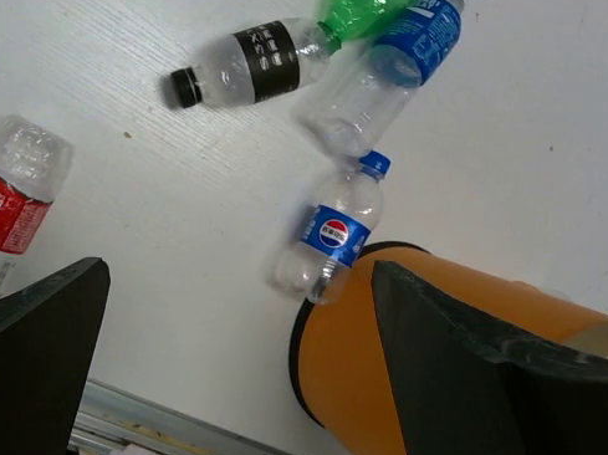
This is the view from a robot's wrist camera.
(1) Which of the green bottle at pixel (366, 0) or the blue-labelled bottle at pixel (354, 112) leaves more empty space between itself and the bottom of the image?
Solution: the green bottle
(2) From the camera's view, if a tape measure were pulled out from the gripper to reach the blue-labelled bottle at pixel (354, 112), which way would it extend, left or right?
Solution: right
